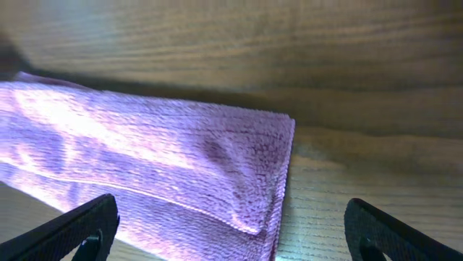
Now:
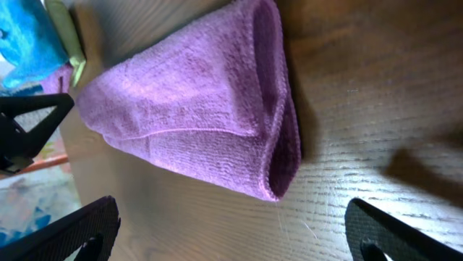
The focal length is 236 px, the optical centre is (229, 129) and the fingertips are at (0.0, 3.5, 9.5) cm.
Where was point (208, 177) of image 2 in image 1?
[181, 260]
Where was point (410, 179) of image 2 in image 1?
out of view
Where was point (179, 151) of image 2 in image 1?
[142, 219]
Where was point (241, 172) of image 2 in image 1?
out of view
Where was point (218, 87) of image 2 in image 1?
[225, 176]
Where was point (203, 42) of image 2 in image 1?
[237, 138]
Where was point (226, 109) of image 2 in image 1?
[221, 196]
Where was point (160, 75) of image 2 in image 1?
[153, 136]
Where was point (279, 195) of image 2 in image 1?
out of view
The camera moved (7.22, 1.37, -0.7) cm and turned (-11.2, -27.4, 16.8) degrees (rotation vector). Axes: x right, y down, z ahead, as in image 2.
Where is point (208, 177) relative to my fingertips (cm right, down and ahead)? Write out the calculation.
In image 1: (181, 260)
Lens distortion: small
Without the rotation = (181, 260) rotated by (11.2, 27.4, -16.8) degrees = (327, 201)
Shift in x = 327 - 208 = 119 px
Pixels from centre = 327 - 229 = 98 px
Depth = (focal length * move right - pixels from centre * move ahead) / shift = (236 * 7.22 - 98 * (-0.7)) / 119 = (1703.92 - (-68.6)) / 119 = 1772.52 / 119 = 14.9 cm
Right of the camera = (x - centre x) * depth / focal length = (208 - 229) * 14.9 / 236 = -1.3 cm
Down from the camera = (y - centre y) * depth / focal length = (177 - 129) * 14.9 / 236 = 3.0 cm
Offset = (right, down, depth) - fingertips = (-1.3, 3.0, 14.9) - (0.0, 3.5, 9.5) = (-1.3, -0.5, 5.4) cm
Would closing now pinch that exact spot? no
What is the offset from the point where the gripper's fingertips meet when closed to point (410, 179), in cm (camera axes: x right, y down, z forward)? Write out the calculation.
In image 1: out of view, so can't triangulate
Depth by eye ≈ 9.7 cm
Right of the camera = (x - centre x) * depth / focal length = (410 - 229) * 9.7 / 236 = 7.4 cm
Down from the camera = (y - centre y) * depth / focal length = (179 - 129) * 9.7 / 236 = 2.1 cm
Offset = (right, down, depth) - fingertips = (7.4, 2.1, 9.7) - (0.0, 3.5, 9.5) = (7.4, -1.4, 0.2) cm
Would closing now pinch that exact spot? no
